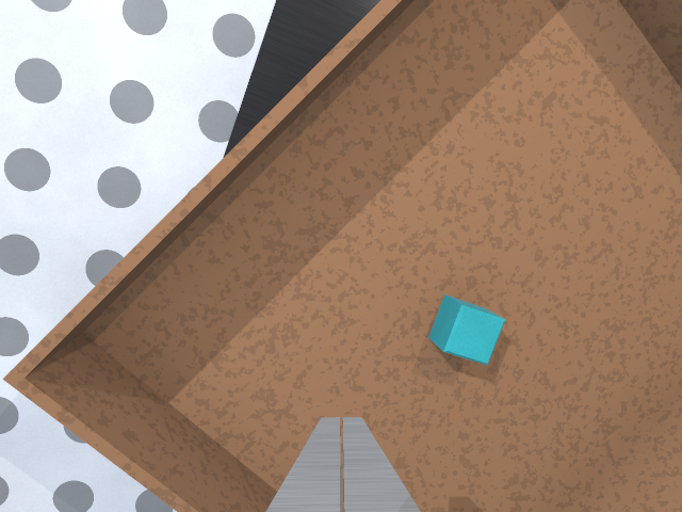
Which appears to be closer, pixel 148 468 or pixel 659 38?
pixel 148 468

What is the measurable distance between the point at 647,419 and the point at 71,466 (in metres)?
0.312

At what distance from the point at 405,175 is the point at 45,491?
0.771 feet

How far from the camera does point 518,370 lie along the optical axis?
25.6cm

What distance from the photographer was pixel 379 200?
9.09 inches

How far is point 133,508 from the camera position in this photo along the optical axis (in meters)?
0.240

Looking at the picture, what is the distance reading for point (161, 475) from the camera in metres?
0.183

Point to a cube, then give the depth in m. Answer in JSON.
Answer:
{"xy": [466, 330], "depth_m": 0.222}

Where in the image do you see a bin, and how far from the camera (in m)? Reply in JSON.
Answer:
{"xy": [364, 255], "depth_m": 0.234}

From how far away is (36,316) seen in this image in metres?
0.219

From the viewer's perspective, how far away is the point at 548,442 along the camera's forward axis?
26.5 centimetres

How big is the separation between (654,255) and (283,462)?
0.749ft

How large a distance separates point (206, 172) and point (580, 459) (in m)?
0.258

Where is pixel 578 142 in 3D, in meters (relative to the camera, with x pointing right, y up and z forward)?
(0.122, 0.058, 0.242)

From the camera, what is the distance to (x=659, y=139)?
24.9cm

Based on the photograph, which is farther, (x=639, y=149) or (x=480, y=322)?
(x=639, y=149)

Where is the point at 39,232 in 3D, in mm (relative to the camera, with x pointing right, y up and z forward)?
(-137, 11, 215)

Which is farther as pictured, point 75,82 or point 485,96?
point 485,96

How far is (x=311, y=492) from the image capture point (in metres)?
0.081
